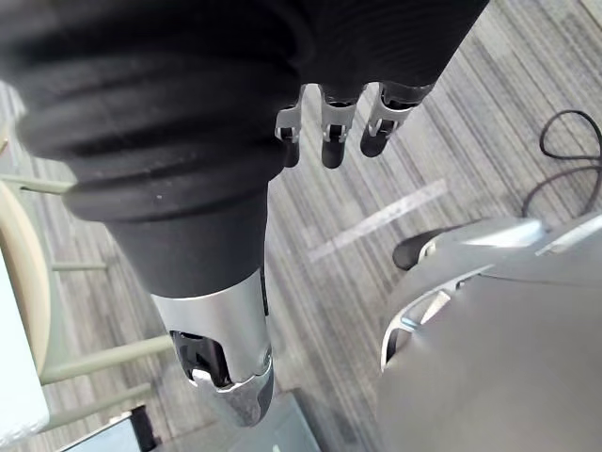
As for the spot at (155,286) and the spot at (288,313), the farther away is the spot at (288,313).
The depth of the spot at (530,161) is 20.0in.
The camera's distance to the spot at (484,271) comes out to 7.2in.
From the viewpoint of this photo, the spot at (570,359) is 3.8in away.
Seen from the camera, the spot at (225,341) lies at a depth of 2.6in.
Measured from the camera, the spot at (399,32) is 2.4in away.
